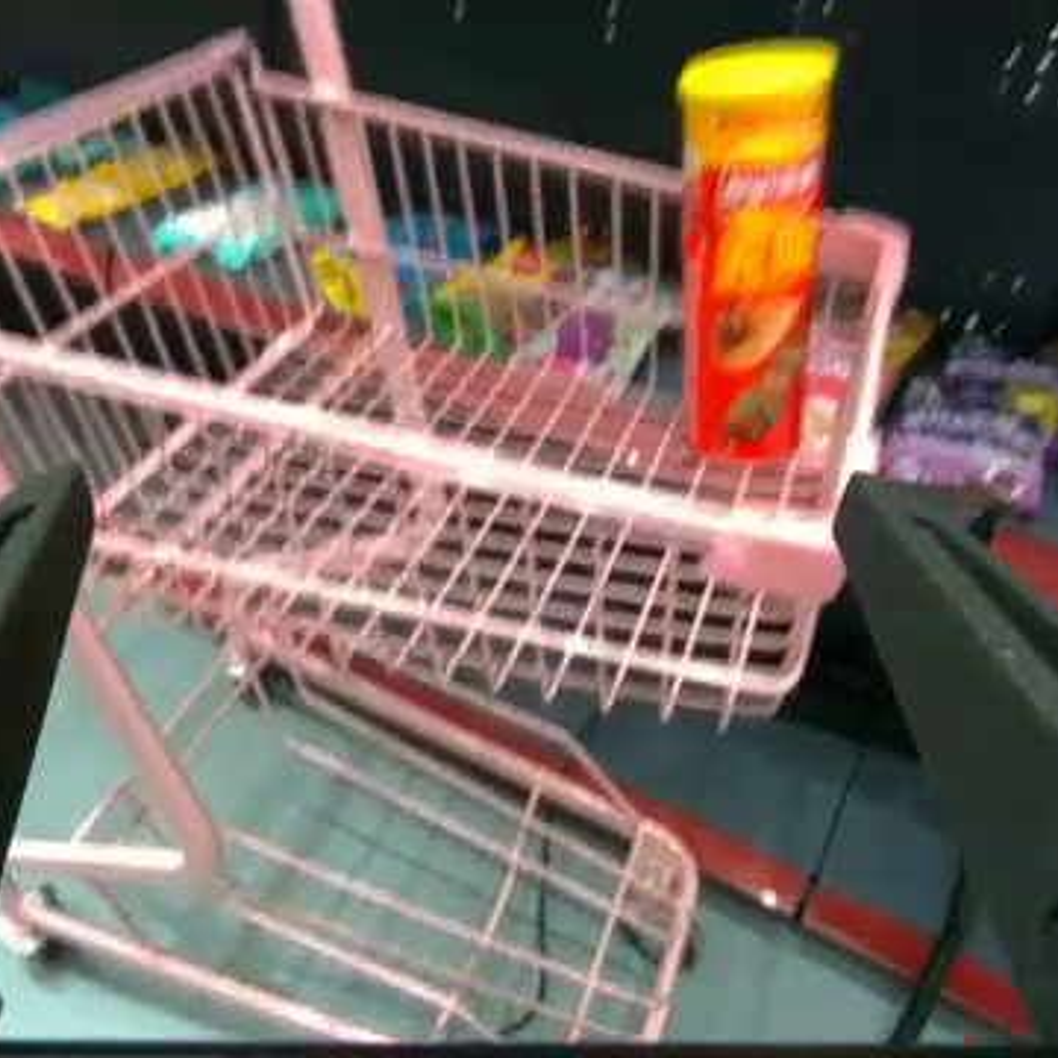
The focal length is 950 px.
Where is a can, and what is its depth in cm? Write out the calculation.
Pixel: (756, 251)
Edges: (687, 244), (819, 255)
Apparent span = sqrt((819 - 687)**2 + (255 - 244)**2) = 132 px
True span ~ 6.5 cm
Distance from the camera = focal length * true span / apparent span = 950 * 6.5 / 132 = 46.8 cm
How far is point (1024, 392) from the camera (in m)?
0.76
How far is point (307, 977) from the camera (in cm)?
94.0
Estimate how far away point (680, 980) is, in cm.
94.5
